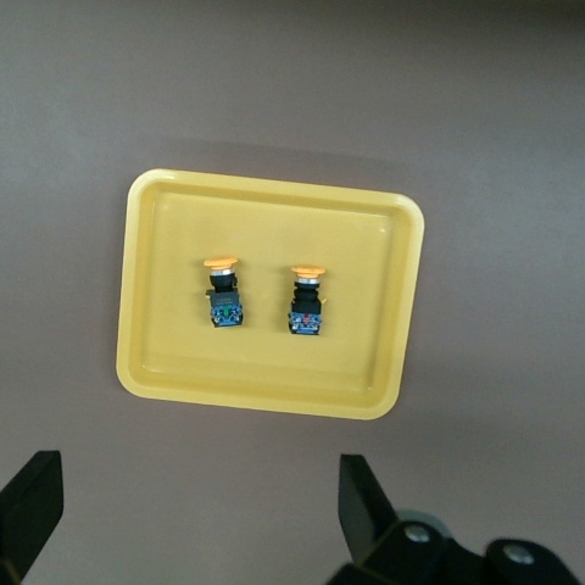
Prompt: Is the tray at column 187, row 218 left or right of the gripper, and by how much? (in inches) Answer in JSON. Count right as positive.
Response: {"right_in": -1.7}

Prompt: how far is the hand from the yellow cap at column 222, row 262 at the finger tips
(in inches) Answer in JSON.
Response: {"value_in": 15.3}

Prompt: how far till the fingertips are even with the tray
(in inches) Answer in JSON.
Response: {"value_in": 16.0}

